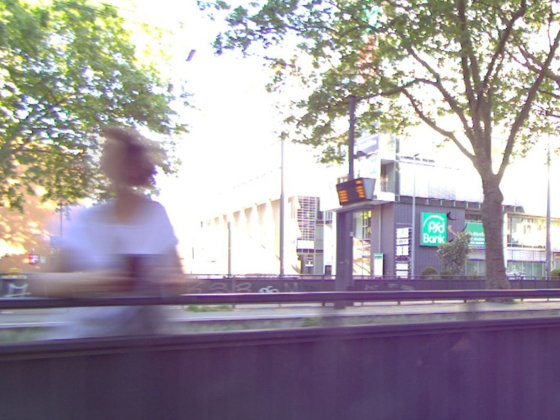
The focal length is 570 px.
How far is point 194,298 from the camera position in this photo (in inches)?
77.2

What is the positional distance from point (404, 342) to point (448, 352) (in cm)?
106

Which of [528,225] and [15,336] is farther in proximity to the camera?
[528,225]

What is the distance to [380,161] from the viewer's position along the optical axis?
46.4 m

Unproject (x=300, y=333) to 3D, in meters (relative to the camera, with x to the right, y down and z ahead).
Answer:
(0.40, 2.24, 10.66)

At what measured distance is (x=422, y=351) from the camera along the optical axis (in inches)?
335

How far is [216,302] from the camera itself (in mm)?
1953

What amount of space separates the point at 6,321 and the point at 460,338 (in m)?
7.81

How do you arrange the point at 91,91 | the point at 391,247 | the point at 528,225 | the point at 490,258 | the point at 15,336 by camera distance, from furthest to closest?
1. the point at 528,225
2. the point at 391,247
3. the point at 490,258
4. the point at 15,336
5. the point at 91,91

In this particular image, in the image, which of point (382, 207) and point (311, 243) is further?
point (311, 243)

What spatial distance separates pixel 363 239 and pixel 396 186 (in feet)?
21.4

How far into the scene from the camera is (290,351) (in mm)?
8554

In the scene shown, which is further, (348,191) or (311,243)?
(311,243)

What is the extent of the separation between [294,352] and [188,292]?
656cm

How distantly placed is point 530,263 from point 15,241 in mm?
45271

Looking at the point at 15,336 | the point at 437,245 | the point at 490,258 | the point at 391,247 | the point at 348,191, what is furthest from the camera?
the point at 391,247

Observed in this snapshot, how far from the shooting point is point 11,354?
8688mm

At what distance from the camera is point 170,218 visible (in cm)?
211

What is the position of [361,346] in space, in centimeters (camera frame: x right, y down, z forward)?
(129, 211, 894)

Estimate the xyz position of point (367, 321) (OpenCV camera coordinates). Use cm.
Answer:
(198, 243, 1265)

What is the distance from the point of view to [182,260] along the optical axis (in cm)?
211

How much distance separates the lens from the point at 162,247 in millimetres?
2081

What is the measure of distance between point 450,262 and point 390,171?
10541 millimetres
